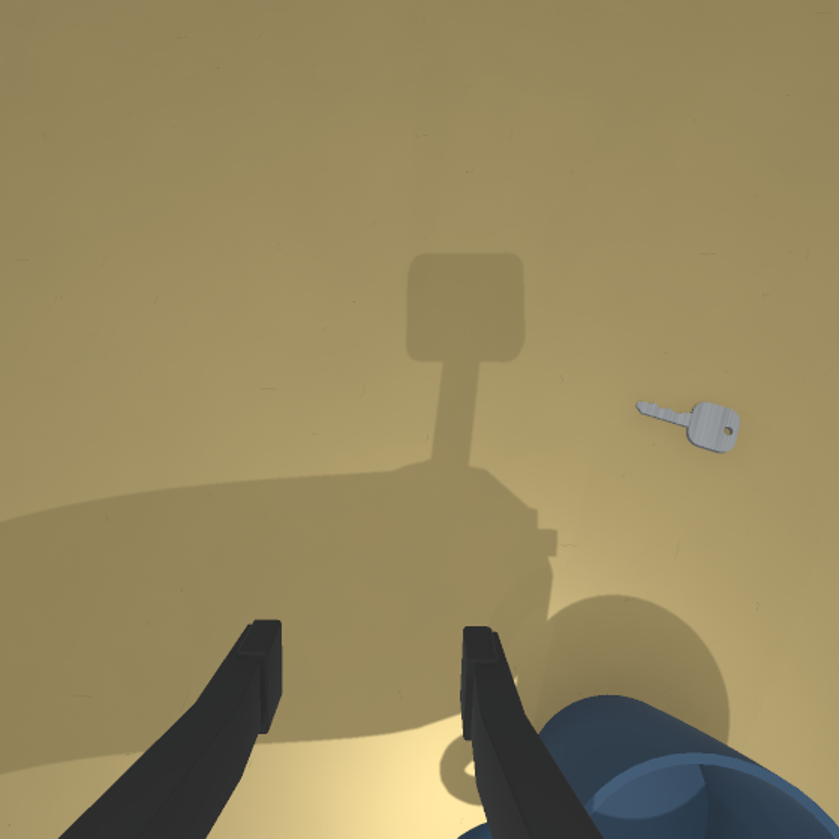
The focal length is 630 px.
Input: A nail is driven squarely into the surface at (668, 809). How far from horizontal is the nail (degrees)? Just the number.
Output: 90
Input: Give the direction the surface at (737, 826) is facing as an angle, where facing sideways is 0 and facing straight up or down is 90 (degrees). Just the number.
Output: 2
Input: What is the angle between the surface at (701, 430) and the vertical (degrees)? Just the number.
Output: 90
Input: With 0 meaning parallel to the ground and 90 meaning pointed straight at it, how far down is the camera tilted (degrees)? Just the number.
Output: 75
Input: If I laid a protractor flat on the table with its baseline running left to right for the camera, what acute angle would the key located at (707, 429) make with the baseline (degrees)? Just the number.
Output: 19
